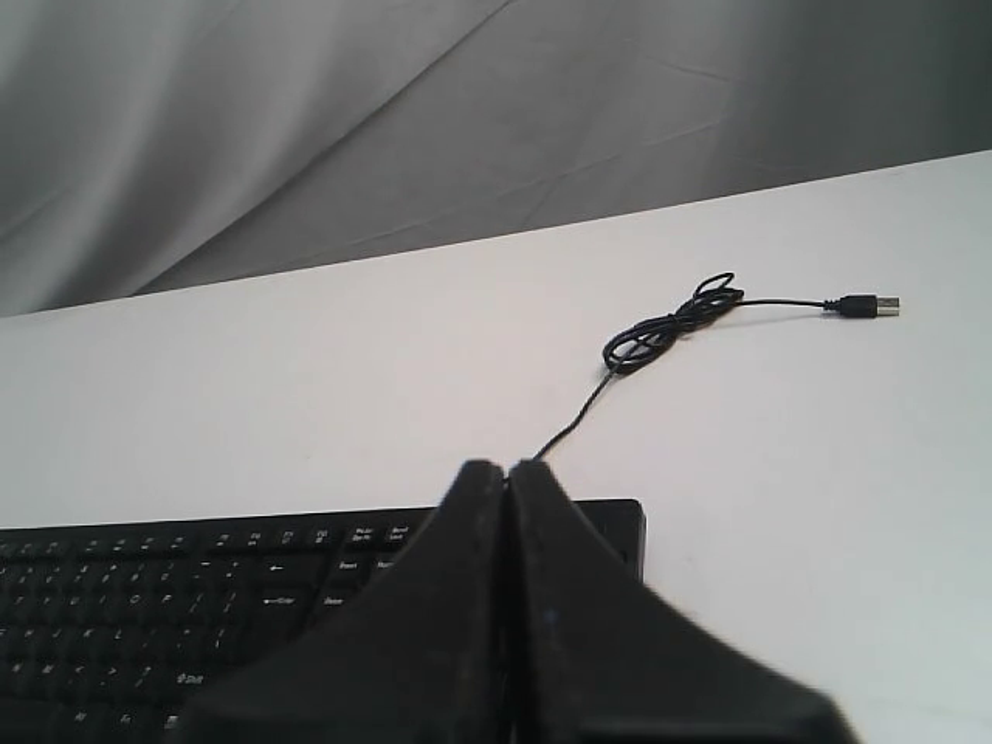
the keyboard at x=126, y=616 sideways correction	177 millimetres left.
the keyboard at x=126, y=616 ahead of fingertips along the approach axis	204 millimetres.
